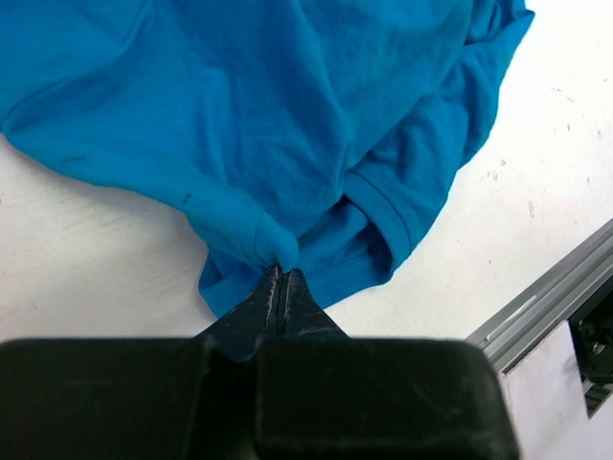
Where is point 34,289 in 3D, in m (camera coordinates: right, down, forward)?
(-0.117, 0.025, 0.163)

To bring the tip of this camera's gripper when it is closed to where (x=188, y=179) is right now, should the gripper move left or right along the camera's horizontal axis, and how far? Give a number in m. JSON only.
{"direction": "left", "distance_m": 0.044}

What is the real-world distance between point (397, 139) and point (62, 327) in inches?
7.74

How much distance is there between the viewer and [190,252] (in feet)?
0.63

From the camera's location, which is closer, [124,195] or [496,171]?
[124,195]

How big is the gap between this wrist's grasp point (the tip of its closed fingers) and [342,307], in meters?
0.10

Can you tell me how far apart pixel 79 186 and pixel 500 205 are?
0.29 metres

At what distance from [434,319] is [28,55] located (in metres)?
0.27

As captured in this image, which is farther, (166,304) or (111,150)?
(166,304)

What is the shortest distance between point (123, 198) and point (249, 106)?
75mm

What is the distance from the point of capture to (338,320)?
23.3cm

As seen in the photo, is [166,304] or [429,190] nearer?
[166,304]

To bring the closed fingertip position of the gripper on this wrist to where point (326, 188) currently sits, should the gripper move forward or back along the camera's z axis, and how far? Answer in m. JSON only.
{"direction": "forward", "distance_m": 0.037}

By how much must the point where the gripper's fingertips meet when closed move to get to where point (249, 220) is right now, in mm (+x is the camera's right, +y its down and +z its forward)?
(-16, -22, 11)

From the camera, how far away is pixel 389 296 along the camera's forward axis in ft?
0.82

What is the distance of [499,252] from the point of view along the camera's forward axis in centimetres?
30.0

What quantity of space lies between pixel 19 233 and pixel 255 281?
10.5 cm

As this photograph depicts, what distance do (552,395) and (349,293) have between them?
243mm

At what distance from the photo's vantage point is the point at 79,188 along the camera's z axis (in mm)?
171

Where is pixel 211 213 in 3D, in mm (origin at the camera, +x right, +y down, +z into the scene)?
(-37, -9, 160)

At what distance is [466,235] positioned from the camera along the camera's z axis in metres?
0.28

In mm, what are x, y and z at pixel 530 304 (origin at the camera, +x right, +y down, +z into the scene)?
(197, 60, 318)

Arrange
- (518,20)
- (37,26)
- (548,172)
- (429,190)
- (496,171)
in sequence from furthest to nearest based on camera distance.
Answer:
1. (548,172)
2. (496,171)
3. (518,20)
4. (429,190)
5. (37,26)

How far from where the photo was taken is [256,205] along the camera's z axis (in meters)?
0.17

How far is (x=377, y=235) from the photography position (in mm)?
225

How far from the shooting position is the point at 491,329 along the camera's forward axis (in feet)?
0.97

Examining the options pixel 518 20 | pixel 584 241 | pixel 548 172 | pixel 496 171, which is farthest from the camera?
pixel 584 241
